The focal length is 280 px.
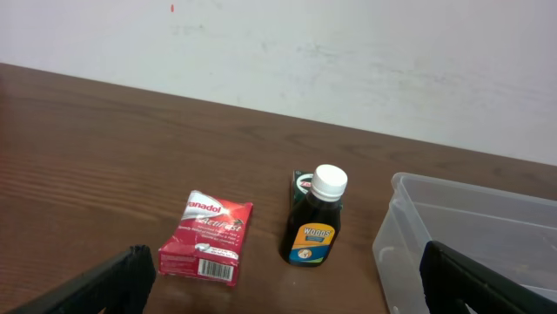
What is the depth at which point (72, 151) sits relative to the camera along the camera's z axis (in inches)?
14.89

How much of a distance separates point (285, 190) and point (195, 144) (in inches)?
6.55

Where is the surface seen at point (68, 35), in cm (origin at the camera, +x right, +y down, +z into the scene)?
(-40.0, -23.1, 52.7)

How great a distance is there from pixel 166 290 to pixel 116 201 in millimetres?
134

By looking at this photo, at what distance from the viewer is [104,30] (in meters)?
0.521

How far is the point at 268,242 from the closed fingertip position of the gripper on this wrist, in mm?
228

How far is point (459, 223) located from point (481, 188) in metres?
0.047

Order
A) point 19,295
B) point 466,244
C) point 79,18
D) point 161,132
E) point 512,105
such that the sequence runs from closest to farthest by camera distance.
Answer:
point 19,295
point 466,244
point 161,132
point 79,18
point 512,105

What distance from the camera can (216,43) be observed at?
1.740 ft

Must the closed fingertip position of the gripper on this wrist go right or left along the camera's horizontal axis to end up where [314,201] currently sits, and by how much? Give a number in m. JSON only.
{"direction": "right", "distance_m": 0.032}

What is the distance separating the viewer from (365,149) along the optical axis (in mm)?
556

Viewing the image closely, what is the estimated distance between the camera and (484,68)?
54.9cm

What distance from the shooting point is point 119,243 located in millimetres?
276

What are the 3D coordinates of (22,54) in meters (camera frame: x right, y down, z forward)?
(-0.506, -0.202, 0.549)

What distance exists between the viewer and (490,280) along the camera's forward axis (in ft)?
0.217

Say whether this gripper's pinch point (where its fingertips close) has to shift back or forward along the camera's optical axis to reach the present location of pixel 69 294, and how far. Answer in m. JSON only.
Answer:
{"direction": "back", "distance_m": 0.034}

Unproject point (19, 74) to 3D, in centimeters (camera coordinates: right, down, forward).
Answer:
(-49.9, -15.9, 53.5)

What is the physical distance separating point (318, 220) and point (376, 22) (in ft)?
1.356

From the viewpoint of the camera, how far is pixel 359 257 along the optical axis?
1.055 feet

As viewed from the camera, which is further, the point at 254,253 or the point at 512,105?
the point at 512,105

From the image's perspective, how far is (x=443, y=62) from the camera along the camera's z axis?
54.3 centimetres

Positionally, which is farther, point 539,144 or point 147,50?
point 539,144

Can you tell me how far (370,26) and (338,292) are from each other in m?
0.450

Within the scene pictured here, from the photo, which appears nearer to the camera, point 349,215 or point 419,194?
point 419,194

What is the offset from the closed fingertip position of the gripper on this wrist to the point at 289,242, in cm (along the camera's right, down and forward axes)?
(1.0, 5.1, 18.8)

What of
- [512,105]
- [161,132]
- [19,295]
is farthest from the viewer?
[512,105]

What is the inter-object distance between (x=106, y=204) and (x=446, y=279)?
337mm
